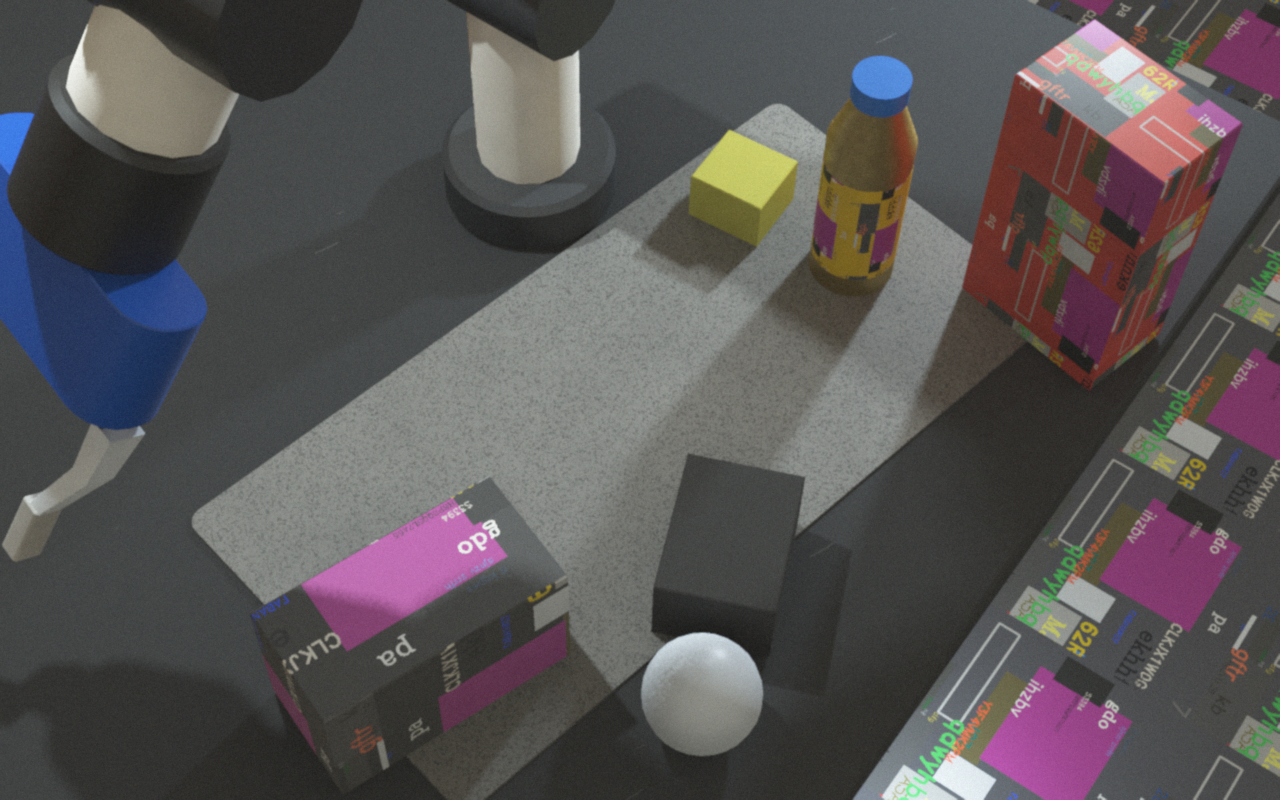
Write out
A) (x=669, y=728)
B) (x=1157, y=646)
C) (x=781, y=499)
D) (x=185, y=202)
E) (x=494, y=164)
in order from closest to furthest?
(x=185, y=202)
(x=669, y=728)
(x=781, y=499)
(x=494, y=164)
(x=1157, y=646)

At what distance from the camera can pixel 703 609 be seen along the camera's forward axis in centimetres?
90.5

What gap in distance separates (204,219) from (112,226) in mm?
398

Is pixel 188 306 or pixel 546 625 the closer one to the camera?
pixel 188 306

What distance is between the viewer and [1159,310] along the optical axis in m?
1.02

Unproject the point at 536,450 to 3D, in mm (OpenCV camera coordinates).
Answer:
(-54, 26, 996)

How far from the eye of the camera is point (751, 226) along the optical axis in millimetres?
1066

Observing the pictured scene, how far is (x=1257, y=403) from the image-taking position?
192.5 cm

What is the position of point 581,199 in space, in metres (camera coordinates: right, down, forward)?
(-0.032, -0.111, 1.056)

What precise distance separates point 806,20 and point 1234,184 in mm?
278

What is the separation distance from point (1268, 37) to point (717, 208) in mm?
1382

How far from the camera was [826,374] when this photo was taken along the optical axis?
40.44 inches

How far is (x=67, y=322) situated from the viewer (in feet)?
2.37

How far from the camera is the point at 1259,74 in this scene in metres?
2.19

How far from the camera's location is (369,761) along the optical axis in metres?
0.88

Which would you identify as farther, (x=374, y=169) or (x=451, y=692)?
(x=374, y=169)

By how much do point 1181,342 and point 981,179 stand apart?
931 mm
